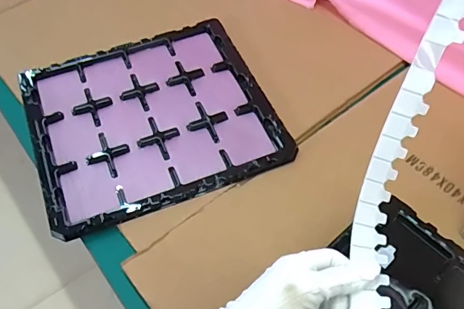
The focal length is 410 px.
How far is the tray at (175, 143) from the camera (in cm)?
66.4
